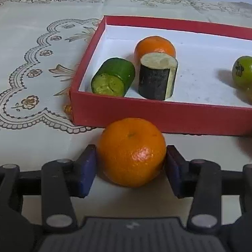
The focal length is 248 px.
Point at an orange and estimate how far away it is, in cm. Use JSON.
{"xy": [132, 152], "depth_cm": 13.1}
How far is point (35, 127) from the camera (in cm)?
19.3
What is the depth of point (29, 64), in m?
0.279
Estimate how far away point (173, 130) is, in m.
0.193
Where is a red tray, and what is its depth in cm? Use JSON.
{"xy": [206, 117], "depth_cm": 18.1}
